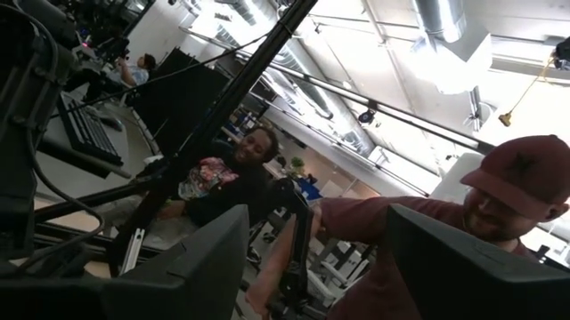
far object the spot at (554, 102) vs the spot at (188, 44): spot at (188, 44)
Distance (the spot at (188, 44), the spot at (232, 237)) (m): 5.79
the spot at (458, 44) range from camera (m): 2.42
